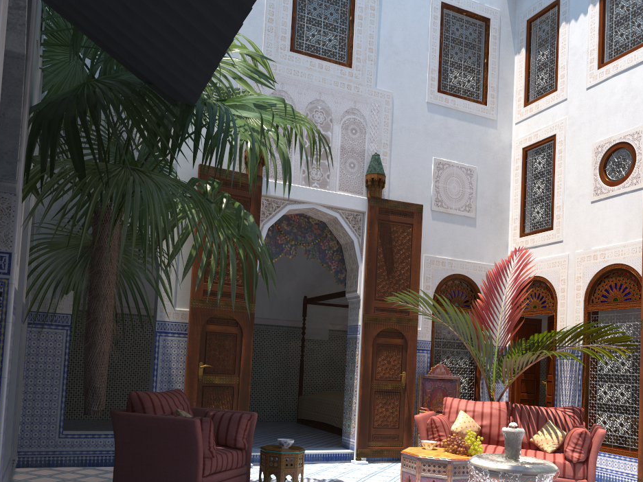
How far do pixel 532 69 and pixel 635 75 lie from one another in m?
1.52

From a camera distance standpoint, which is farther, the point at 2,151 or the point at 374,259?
the point at 374,259

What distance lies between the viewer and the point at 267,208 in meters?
5.52

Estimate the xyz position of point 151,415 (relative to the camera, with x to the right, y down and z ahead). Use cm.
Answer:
(-101, 103, 347)

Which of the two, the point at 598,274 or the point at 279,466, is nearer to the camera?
the point at 279,466

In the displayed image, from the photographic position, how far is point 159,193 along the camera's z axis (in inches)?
114

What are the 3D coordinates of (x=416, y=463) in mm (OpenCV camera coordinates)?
(644, 1493, 3898)

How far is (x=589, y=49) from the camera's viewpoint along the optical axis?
603cm

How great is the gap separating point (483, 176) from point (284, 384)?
3.82 metres

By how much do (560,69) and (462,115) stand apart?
102cm

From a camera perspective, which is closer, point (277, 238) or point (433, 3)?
point (277, 238)

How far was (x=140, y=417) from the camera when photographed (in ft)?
11.4

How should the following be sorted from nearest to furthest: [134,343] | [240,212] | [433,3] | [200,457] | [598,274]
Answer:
[200,457] → [240,212] → [598,274] → [433,3] → [134,343]

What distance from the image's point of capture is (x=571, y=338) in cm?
456

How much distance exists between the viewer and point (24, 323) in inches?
176

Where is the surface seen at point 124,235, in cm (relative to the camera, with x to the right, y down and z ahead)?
(-86, -2, 267)

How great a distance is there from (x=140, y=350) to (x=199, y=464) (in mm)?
4395

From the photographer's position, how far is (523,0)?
7059 millimetres

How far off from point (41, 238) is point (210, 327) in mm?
1457

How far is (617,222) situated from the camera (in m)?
5.36

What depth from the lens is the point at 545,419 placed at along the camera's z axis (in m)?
4.54

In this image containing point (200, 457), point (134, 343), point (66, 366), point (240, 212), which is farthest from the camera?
point (134, 343)

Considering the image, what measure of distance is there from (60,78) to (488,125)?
434cm
